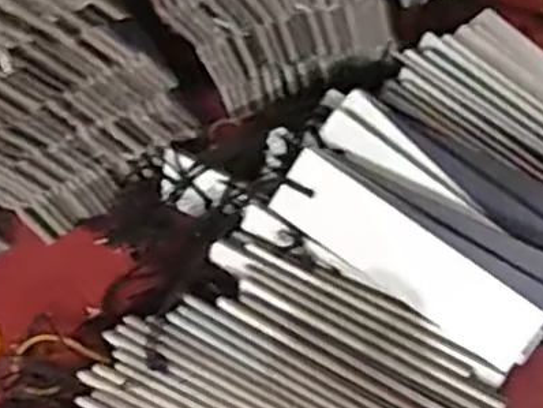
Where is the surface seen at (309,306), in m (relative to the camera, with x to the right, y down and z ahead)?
(0.017, 0.045, 0.355)

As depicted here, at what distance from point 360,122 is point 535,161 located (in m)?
0.09

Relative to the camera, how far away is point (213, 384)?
348 millimetres

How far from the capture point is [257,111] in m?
0.44

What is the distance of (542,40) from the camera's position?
0.45m

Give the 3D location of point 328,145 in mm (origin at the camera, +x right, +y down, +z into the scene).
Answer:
(26, -26, 373)

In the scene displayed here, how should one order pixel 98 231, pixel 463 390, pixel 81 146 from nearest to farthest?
pixel 463 390
pixel 81 146
pixel 98 231

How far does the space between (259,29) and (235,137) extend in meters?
0.07

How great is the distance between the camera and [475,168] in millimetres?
362

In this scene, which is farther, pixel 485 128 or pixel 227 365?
pixel 485 128

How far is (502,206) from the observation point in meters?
0.35

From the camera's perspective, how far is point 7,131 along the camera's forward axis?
34.7 cm

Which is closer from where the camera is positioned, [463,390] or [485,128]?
[463,390]

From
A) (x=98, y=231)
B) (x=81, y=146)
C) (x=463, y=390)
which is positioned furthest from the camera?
(x=98, y=231)

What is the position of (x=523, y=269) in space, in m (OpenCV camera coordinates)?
(0.106, 0.028, 0.331)

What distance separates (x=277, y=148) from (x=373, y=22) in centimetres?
7.6

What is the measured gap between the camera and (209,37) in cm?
37.9

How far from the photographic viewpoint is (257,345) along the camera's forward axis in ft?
1.15

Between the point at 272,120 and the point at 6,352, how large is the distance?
0.553ft

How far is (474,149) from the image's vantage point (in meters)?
0.37

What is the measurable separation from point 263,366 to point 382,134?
0.12 m

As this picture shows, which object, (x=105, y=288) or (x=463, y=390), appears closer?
(x=463, y=390)

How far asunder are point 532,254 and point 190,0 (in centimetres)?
17.7
